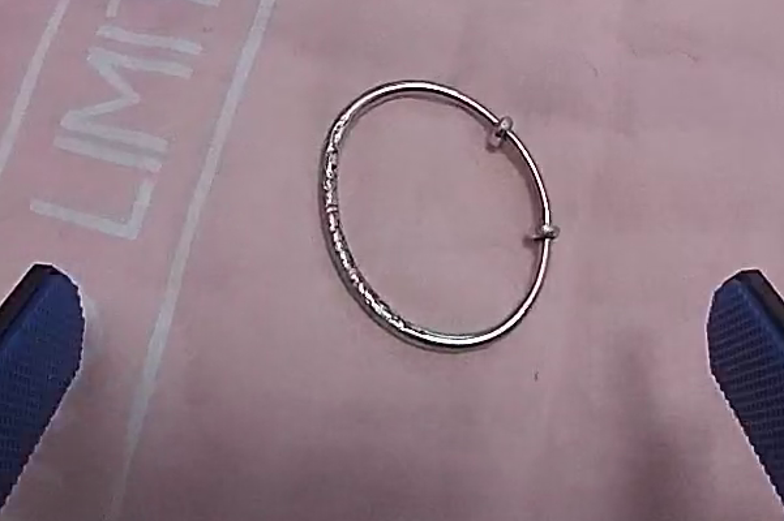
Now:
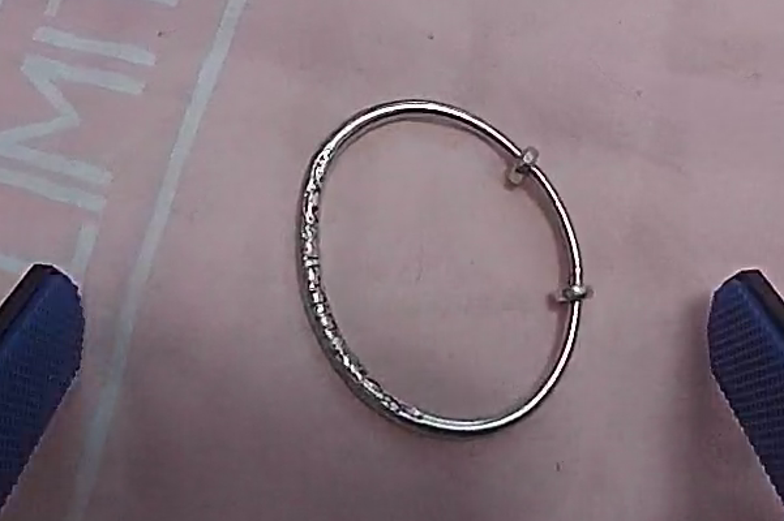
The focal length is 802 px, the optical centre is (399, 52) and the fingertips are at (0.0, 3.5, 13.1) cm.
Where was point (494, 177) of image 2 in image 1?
[478, 141]
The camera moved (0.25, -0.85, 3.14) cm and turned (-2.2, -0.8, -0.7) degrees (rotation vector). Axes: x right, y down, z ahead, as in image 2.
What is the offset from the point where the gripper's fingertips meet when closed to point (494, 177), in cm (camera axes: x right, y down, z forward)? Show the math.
In image 1: (478, 141)
Lens distortion: small
With the camera's turn undone = (478, 141) rotated by (2.2, 0.8, 0.7) degrees = (488, 111)
Disparity in y = 111 - 177 = -66 px
Pixels from centre = 111 - 52 = 59 px
Depth = (focal length · move down - pixels from centre · move ahead) / disparity = (802 · (-0.85) - 59 · 3.14) / (-66) = (-681.7 - 185.26) / (-66) = -866.96 / (-66) = 13.1 cm
Right of the camera = (x - centre x) · depth / focal length = (494 - 399) · 13.1 / 802 = 1.6 cm
Down from the camera = (y - centre y) · depth / focal length = (177 - 52) · 13.1 / 802 = 2.0 cm
From the fingertips = (right, down, depth) - fingertips = (1.6, 2.0, 13.1) - (0.0, 3.5, 13.1) = (1.6, -1.5, 0.0) cm
Between the fingers? maybe
